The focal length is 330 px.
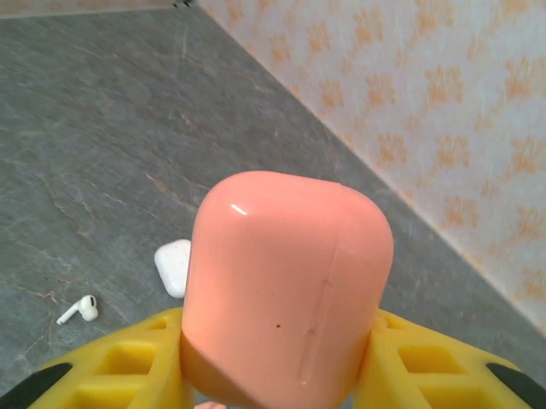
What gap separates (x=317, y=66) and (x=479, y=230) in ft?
1.223

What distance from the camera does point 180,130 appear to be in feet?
1.553

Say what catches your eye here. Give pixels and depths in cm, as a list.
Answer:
- coral-pink charging case [286,285]: 6.6 cm

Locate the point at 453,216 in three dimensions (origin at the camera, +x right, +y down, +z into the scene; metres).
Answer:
(0.274, 0.023, 0.514)

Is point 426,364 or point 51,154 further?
point 51,154

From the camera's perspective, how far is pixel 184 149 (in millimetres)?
455

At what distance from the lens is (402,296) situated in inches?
16.60

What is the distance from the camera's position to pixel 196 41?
24.47 inches

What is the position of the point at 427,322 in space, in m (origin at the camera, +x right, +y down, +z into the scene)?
(0.188, 0.150, 0.411)

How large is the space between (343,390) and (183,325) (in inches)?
1.57

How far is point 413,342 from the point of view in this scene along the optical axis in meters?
0.071

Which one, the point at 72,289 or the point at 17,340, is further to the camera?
the point at 72,289

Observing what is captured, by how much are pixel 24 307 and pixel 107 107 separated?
279 millimetres

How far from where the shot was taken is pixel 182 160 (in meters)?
0.443

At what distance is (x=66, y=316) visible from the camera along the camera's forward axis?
0.957 ft

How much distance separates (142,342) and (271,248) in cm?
3.5

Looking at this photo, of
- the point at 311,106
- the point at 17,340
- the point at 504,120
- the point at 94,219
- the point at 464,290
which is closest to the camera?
the point at 17,340

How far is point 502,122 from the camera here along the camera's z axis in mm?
421
